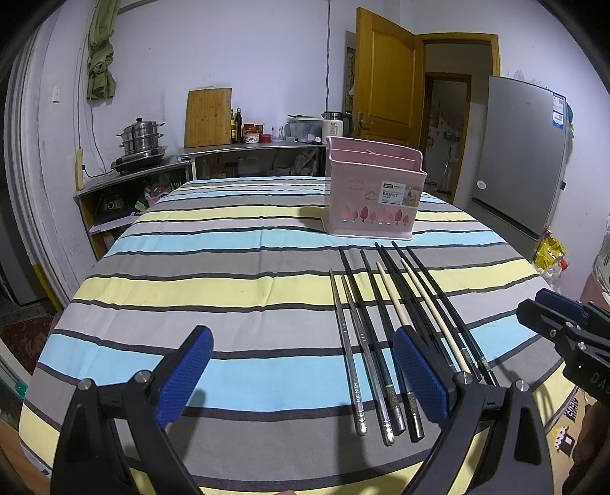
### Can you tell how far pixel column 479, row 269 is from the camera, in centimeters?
Its depth is about 28.3 centimeters.

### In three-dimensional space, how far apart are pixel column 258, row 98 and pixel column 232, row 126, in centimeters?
About 30.5 centimeters.

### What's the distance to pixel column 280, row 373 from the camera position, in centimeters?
Approximately 16.0 centimeters.

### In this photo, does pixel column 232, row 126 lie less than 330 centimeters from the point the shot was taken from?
yes

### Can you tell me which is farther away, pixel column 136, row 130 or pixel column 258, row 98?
That's pixel column 258, row 98.

